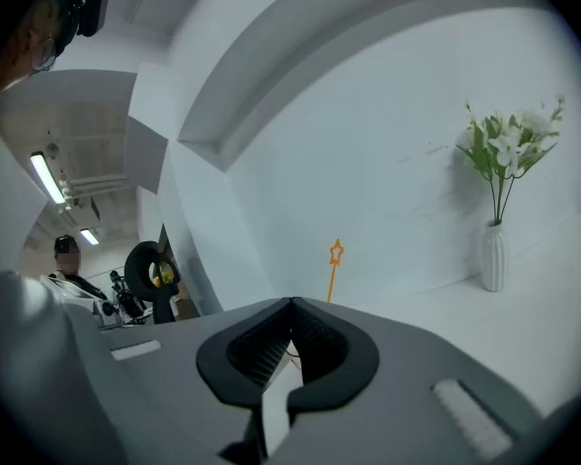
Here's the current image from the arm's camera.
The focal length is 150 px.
Looking at the point at (198,177) and the star stick @ (334,261), what sits nearer the lens is the star stick @ (334,261).
The depth of the point at (403,135) is 21 cm.
The point at (246,191) appears at a camera distance of 48 cm.
From the camera's viewpoint, the closer of the point at (264,127) and the point at (235,209) is the point at (264,127).
